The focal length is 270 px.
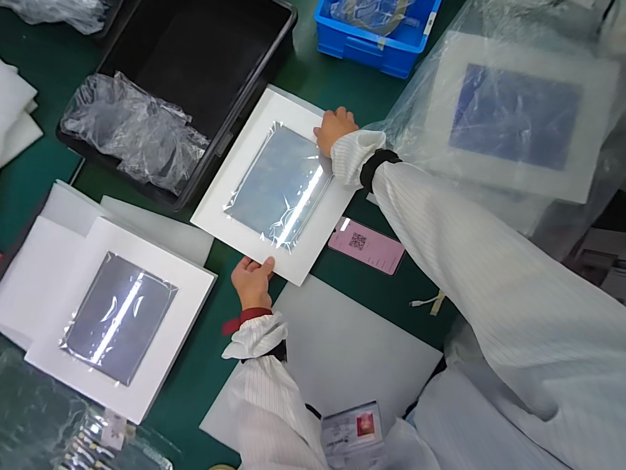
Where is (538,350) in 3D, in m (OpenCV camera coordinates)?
(0.173, 0.089, 0.208)

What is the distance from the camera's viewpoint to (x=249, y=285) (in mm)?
450

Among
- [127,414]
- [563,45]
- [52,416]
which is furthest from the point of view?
[52,416]

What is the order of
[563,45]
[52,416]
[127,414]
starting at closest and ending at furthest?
1. [563,45]
2. [127,414]
3. [52,416]

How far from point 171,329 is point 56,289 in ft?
0.78

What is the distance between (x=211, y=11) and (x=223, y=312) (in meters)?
0.64

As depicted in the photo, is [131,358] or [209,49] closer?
[131,358]

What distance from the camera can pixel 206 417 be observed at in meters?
0.55

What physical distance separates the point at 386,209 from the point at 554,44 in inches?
16.15

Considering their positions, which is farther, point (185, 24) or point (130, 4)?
point (185, 24)

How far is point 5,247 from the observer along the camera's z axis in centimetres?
59.1

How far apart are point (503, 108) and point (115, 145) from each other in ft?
2.31

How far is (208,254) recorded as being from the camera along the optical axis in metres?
0.56

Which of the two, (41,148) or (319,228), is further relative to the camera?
(41,148)

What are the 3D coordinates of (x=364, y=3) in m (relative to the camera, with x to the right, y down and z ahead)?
(0.092, -0.414, 0.484)

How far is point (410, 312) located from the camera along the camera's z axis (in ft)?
1.76

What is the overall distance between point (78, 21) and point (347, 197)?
575 millimetres

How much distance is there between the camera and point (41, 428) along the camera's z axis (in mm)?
574

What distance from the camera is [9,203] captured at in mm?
587

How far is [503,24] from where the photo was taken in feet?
1.45

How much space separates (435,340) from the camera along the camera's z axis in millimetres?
525

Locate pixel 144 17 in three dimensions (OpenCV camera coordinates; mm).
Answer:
(-331, -428, 533)

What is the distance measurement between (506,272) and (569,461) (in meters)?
0.12
